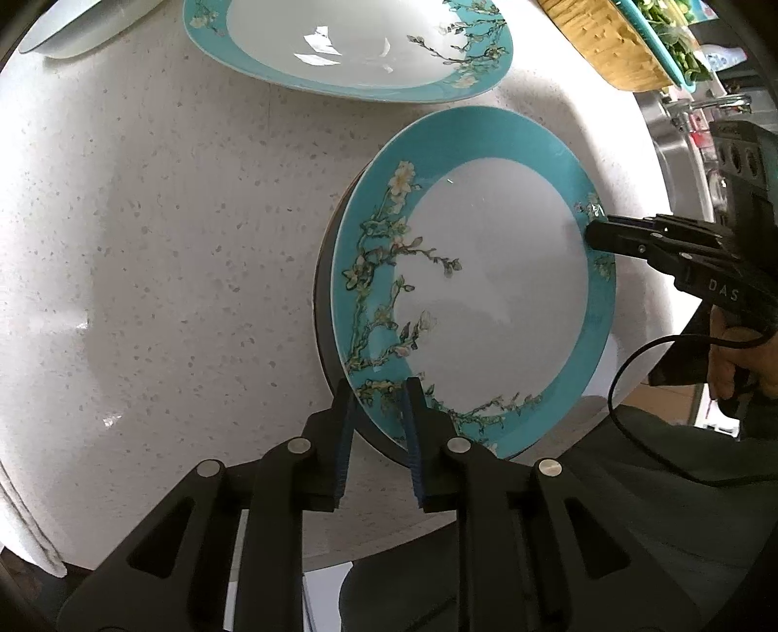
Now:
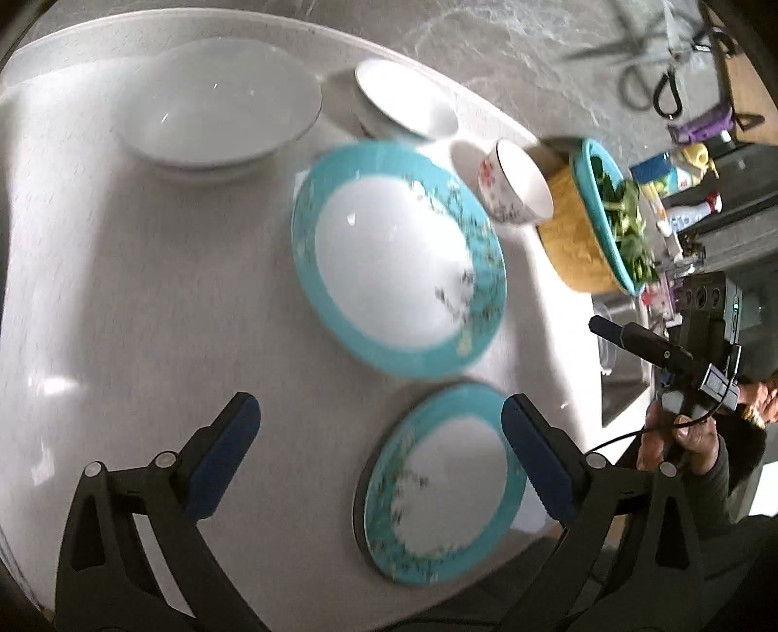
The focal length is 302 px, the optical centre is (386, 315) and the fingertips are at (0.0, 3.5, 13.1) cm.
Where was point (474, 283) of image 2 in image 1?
[466, 32]
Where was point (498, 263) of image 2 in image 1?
[492, 10]
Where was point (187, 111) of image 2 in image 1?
out of view
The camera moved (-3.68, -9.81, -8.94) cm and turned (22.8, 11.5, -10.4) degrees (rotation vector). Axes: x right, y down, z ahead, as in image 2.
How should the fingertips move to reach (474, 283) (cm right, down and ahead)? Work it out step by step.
Match in image 1: (466, 32)
Lens distortion: too large to triangulate
Depth ≈ 30.5 cm
Right of the camera ≈ 9.2 cm
Down from the camera ≈ -3.4 cm
Offset = (right, down, depth) - fingertips = (9.2, -3.4, 30.5) - (0.0, 3.5, 13.1) = (9.2, -6.9, 17.4) cm
Between the fingers? no
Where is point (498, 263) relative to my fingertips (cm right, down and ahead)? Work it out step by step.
Match in image 1: (492, 10)
Lens distortion: too large to triangulate
Depth ≈ 31.4 cm
Right of the camera ≈ 12.3 cm
Down from the camera ≈ -5.8 cm
Offset = (right, down, depth) - fingertips = (12.3, -5.8, 31.4) - (0.0, 3.5, 13.1) = (12.3, -9.3, 18.3) cm
Between the fingers? no
